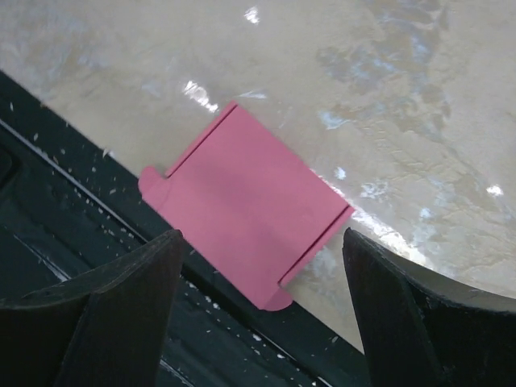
- Width of the pink sheet at [243, 197] please. [centimeters] Format: JSON
- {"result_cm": 12.6}
